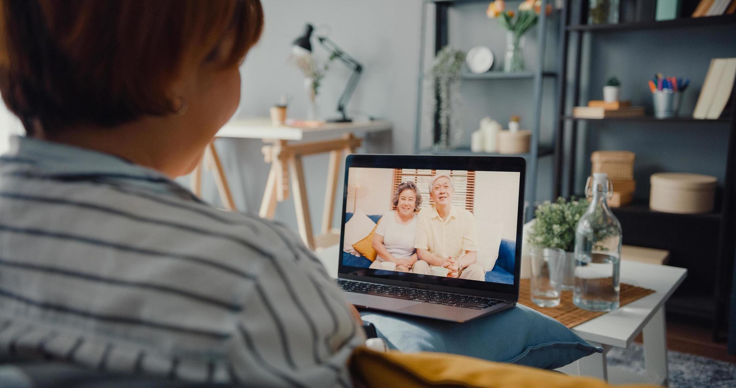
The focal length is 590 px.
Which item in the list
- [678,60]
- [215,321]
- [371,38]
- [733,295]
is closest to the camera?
[215,321]

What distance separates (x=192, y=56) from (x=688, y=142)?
258 cm

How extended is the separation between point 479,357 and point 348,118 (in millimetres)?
2533

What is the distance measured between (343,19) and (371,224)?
2.50m

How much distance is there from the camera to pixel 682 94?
2.46 m

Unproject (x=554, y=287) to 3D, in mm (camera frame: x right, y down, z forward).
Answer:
(376, 189, 1192)

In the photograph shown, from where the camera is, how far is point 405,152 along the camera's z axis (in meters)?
3.31

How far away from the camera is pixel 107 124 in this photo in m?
0.52

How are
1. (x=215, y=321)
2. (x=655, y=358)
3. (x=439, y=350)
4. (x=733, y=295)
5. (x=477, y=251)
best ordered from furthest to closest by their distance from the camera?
(x=733, y=295), (x=655, y=358), (x=477, y=251), (x=439, y=350), (x=215, y=321)

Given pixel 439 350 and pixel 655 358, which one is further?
pixel 655 358

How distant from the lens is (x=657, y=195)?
8.01ft

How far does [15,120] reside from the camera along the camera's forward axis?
635 millimetres

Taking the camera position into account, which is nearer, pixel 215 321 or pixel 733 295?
pixel 215 321

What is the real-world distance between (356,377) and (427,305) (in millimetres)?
409

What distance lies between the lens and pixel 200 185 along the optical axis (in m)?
3.82

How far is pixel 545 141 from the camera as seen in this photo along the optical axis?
9.52ft

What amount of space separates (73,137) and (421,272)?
0.67 meters

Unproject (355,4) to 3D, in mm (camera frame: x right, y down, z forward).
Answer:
(-71, -1064, 3314)

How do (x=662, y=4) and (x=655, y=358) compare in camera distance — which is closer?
(x=655, y=358)

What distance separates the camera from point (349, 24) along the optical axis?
3350 millimetres

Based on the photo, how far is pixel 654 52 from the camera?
2604 mm

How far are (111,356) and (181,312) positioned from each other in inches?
2.2

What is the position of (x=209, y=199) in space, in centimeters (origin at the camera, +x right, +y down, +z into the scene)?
(-106, 4, 396)
